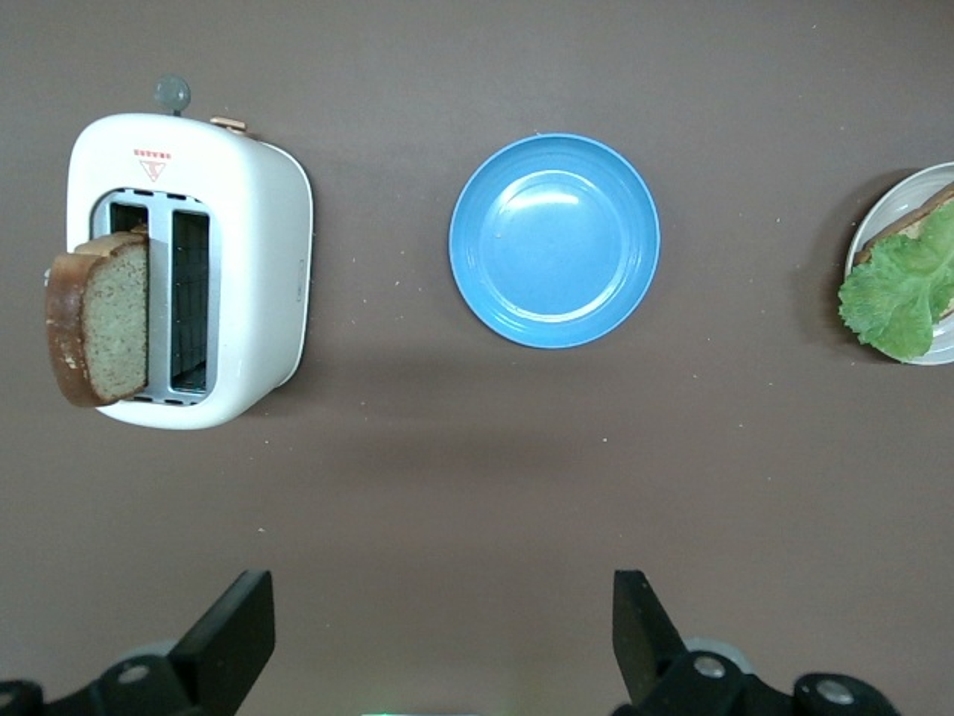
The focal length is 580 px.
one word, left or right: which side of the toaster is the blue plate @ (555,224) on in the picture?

right

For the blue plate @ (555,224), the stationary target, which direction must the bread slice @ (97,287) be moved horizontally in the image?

right

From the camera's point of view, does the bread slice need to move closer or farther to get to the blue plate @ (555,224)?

farther

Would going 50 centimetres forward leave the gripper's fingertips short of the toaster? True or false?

false

